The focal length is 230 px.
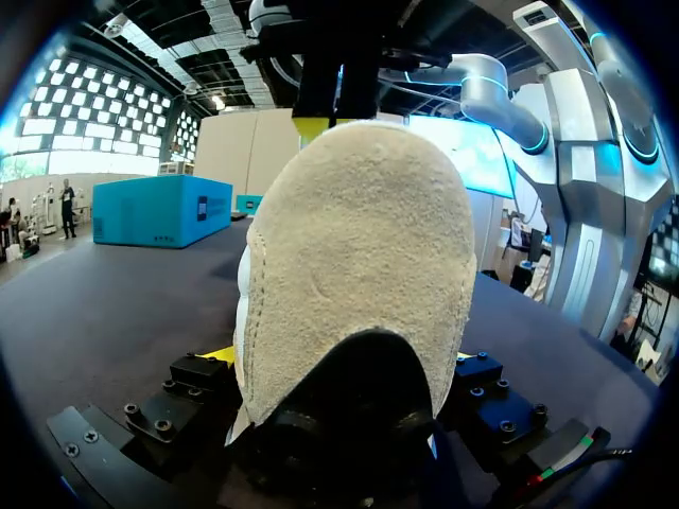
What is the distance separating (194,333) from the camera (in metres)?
0.142

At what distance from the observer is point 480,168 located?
1500 mm

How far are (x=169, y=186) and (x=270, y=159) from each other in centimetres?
210.5

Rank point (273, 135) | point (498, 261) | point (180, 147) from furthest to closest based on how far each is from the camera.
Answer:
point (180, 147), point (498, 261), point (273, 135)

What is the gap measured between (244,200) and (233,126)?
123.7 cm

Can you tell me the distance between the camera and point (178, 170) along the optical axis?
3052 mm

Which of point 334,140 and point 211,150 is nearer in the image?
point 334,140

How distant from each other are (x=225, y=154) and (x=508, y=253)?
3645 millimetres

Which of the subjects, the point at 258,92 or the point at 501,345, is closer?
the point at 501,345

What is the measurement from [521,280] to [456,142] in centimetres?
154.4

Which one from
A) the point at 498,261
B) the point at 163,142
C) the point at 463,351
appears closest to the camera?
the point at 463,351

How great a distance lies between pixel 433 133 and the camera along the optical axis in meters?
1.670

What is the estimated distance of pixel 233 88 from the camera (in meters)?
3.650

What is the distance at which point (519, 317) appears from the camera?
8.87 inches

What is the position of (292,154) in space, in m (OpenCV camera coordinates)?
(-0.474, -1.105, 2.137)

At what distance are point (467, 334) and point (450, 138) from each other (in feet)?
6.590

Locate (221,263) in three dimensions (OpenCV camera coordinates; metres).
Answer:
(-0.177, 0.006, 0.311)

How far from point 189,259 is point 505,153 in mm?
2238

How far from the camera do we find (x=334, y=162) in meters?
0.052

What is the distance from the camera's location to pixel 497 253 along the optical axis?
2.367 metres

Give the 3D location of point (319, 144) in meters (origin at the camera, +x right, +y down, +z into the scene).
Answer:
(-0.005, -0.030, 0.053)

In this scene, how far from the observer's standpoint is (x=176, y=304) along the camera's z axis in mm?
173

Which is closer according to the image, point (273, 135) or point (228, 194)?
point (228, 194)
